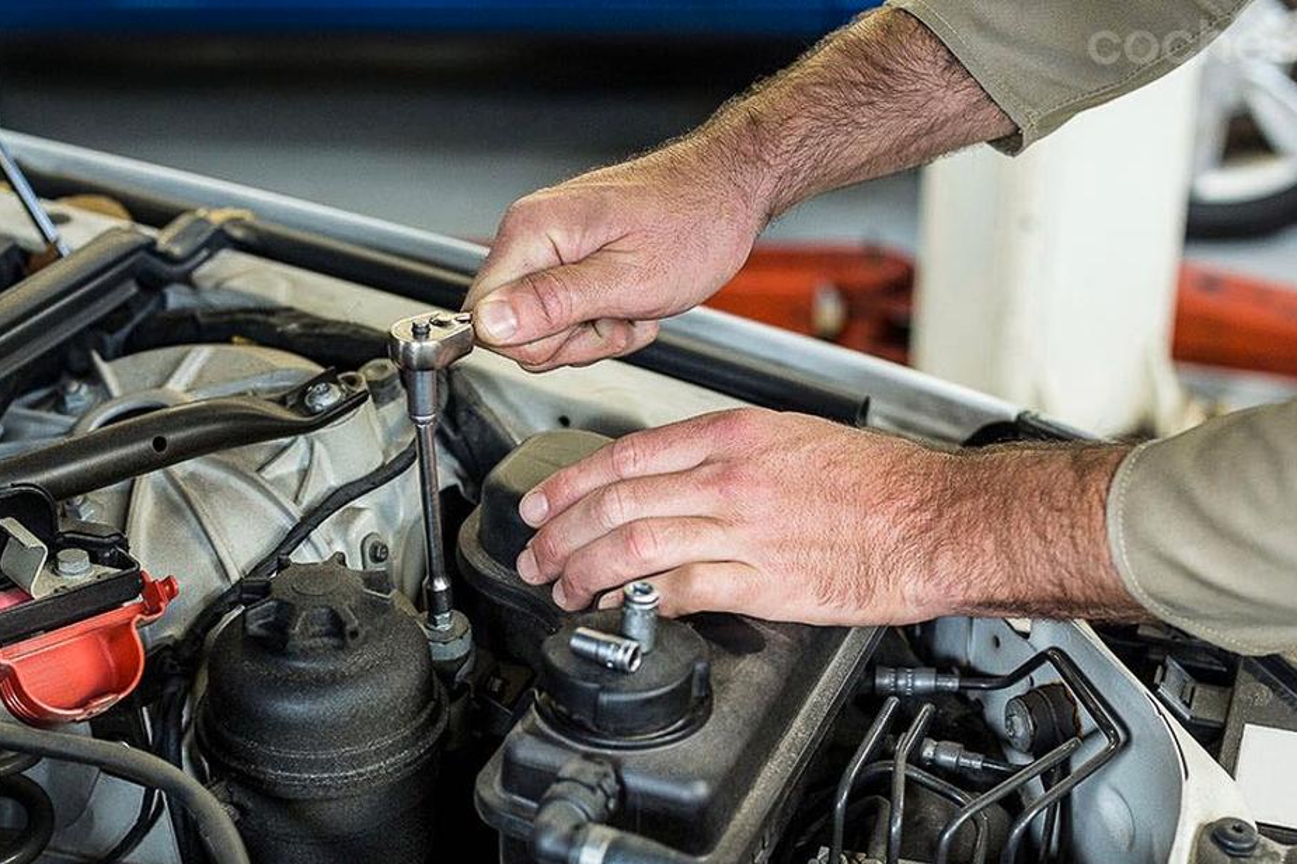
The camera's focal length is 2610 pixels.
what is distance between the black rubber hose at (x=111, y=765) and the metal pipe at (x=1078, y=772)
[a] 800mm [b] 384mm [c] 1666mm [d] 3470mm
b
